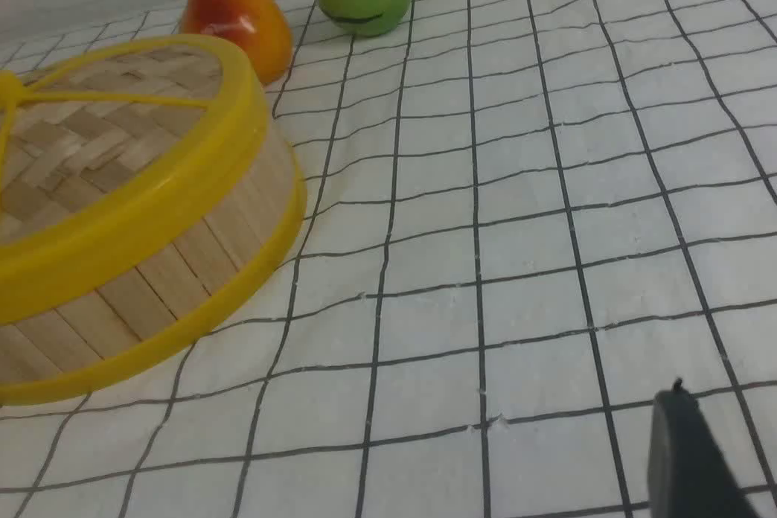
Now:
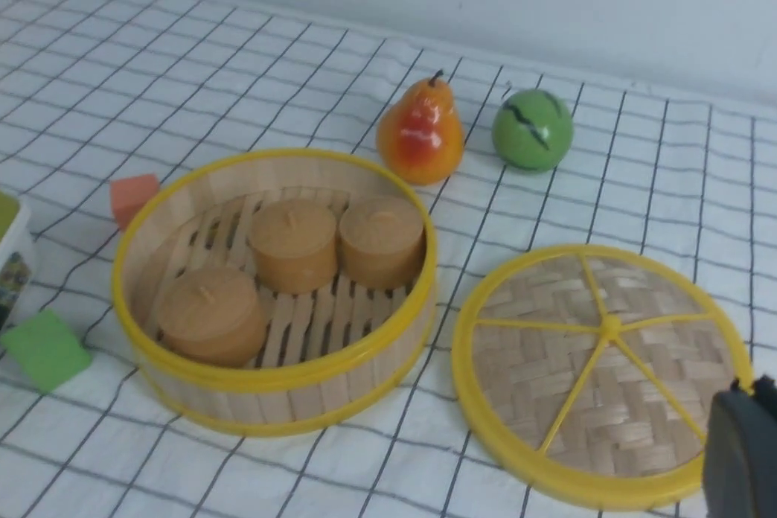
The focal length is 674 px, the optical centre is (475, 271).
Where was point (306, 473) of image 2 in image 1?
[178, 398]
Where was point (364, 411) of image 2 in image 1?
[240, 307]
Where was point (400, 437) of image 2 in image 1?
[296, 315]
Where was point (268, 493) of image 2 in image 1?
[130, 435]
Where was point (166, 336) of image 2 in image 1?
out of view
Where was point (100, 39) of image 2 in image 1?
out of view
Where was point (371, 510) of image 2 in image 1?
[271, 395]
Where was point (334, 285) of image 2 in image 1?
hidden
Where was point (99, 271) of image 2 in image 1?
out of view
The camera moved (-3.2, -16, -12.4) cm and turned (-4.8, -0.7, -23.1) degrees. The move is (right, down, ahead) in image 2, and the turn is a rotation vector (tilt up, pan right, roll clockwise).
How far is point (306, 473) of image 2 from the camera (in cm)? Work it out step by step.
In image 1: (178, 398)
Lens distortion: small
Without the rotation = (178, 398) rotated by (4.8, 0.7, 23.1) degrees = (174, 218)
Disparity in y = 218 - 473 = -255 px
Pixels from centre = 218 - 271 = -53 px
Depth = (focal length * move down - pixels from centre * move ahead) / disparity = (674 * (-16) - (-53) * (-12.4)) / (-255) = (-10784 - 657.2) / (-255) = -11441.2 / (-255) = 44.9 cm
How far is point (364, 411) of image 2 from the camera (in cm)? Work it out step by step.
In image 1: (240, 307)
Lens distortion: small
Without the rotation = (240, 307) rotated by (4.8, 0.7, 23.1) degrees = (264, 158)
Disparity in y = 158 - 411 = -253 px
Pixels from centre = 158 - 271 = -113 px
Depth = (focal length * move down - pixels from centre * move ahead) / disparity = (674 * (-16) - (-113) * (-12.4)) / (-253) = (-10784 - 1401.2) / (-253) = -12185.2 / (-253) = 48.2 cm
